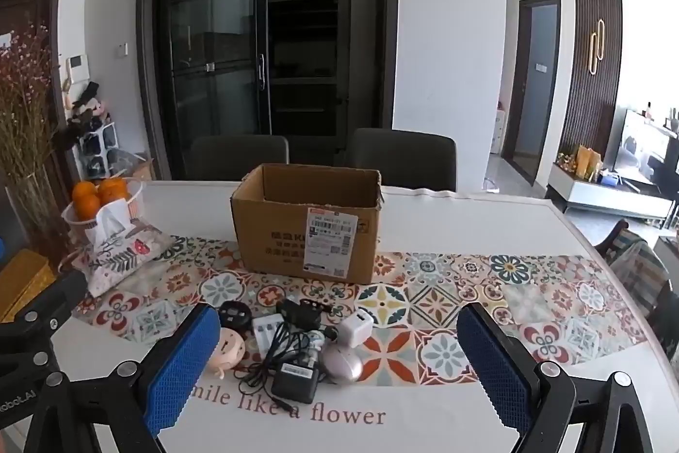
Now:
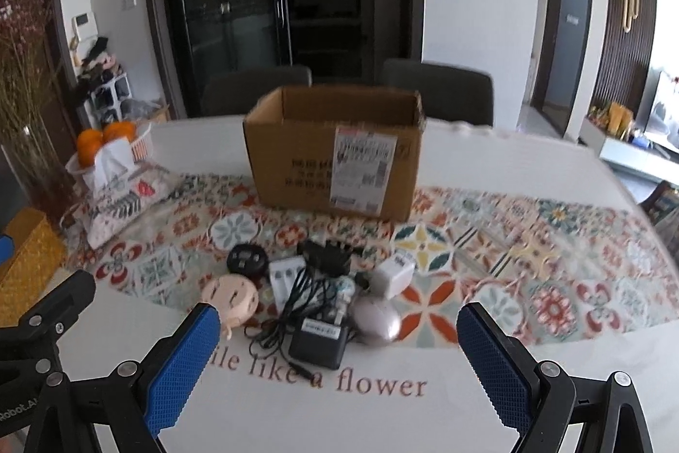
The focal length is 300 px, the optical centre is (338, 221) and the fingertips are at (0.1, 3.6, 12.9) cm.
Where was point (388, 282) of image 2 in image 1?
[351, 335]
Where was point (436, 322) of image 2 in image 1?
[393, 365]
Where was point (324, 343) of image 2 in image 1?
[300, 381]
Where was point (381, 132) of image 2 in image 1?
[345, 212]
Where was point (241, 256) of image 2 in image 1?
[229, 312]
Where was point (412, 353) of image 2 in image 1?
[372, 390]
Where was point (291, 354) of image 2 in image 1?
[273, 392]
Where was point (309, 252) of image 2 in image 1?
[286, 309]
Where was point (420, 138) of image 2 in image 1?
[378, 216]
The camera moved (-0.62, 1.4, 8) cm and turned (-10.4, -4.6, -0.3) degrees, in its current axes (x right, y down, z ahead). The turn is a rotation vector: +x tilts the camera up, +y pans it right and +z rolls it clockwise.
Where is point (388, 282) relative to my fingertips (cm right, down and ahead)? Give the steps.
In image 1: (351, 335)
Lens distortion: too large to triangulate
Estimated depth ≈ 31.4 cm
Right of the camera ≈ 5.4 cm
Down from the camera ≈ 6.6 cm
Offset = (right, down, depth) - fingertips = (5.4, 6.6, 31.4) - (0.1, 3.6, 12.9) = (5.3, 3.0, 18.5) cm
Between the fingers? no
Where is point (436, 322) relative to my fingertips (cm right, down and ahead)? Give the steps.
In image 1: (393, 365)
Lens distortion: too large to triangulate
Estimated depth ≈ 31.4 cm
Right of the camera ≈ 11.2 cm
Down from the camera ≈ 11.5 cm
Offset = (right, down, depth) - fingertips = (11.2, 11.5, 31.4) - (0.1, 3.6, 12.9) = (11.1, 7.9, 18.5) cm
Between the fingers? no
